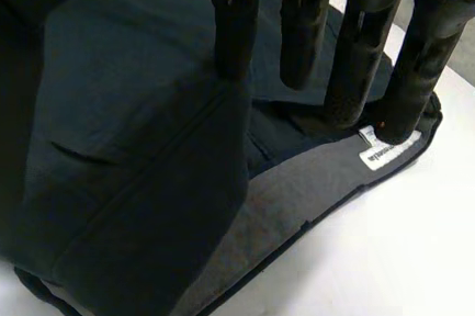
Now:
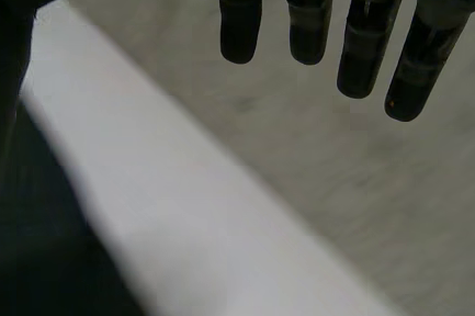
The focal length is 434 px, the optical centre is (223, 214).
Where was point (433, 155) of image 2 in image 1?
out of view
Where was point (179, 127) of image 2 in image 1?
[394, 40]
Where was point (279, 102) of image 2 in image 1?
out of view
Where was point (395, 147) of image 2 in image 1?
out of view
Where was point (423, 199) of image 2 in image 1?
out of view
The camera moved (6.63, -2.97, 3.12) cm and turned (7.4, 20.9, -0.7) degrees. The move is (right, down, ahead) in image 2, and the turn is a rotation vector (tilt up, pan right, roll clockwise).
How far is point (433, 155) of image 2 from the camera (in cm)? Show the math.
In image 1: out of view, so can't triangulate
Depth by eye ≈ 57.4 cm
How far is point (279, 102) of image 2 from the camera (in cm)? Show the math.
In image 1: out of view, so can't triangulate
Depth by eye ≈ 61.8 cm
